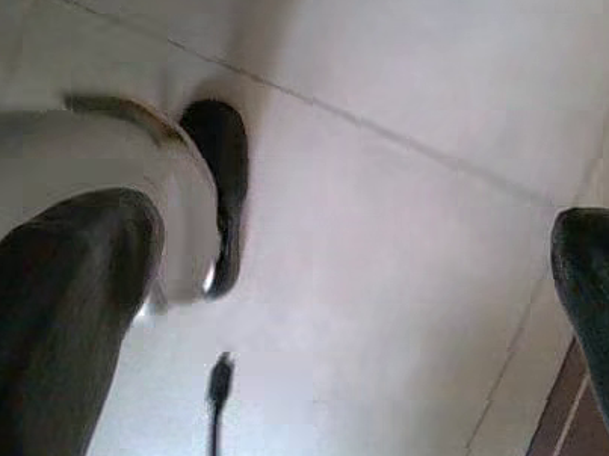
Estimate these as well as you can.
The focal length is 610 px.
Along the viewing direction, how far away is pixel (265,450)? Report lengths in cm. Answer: 65.6 centimetres, roughly.
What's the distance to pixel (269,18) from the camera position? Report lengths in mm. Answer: Depth: 586 millimetres.
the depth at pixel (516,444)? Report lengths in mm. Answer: Approximately 660 millimetres.
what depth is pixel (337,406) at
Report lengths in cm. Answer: I'd estimate 65.0 centimetres.
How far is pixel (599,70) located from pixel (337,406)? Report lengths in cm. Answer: It's about 43.4 centimetres.
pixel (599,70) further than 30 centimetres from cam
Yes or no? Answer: yes
